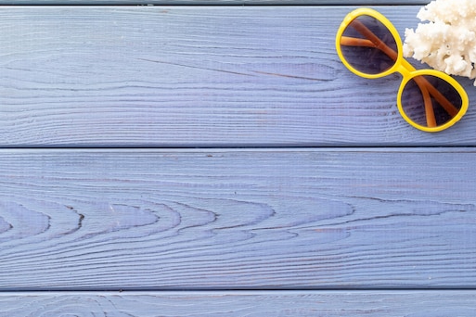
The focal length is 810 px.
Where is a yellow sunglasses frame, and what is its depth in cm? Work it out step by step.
Pixel: (403, 70)
Edges: (344, 19), (457, 120)
Size in pixels = √((457 − 344)² + (120 − 19)²) = 152 px
True size ≈ 14.0 cm
Distance = focal length × true size / size in pixels = 810 × 14.0 / 152 = 74.6 cm
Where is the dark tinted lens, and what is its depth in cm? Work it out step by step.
Pixel: (430, 100)
Edges: (402, 94), (459, 108)
Size in pixels = √((459 − 402)² + (108 − 94)²) = 59 px
True size ≈ 5.5 cm
Distance = focal length × true size / size in pixels = 810 × 5.5 / 59 = 75.5 cm
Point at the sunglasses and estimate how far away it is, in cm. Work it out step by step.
Pixel: (388, 58)
Edges: (343, 20), (456, 121)
Size in pixels = √((456 − 343)² + (121 − 20)²) = 152 px
True size ≈ 14.1 cm
Distance = focal length × true size / size in pixels = 810 × 14.1 / 152 = 75.1 cm
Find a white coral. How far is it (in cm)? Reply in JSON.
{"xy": [467, 29], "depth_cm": 72.1}
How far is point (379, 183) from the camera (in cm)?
77.3
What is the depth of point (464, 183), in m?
0.771
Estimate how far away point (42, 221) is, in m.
0.776
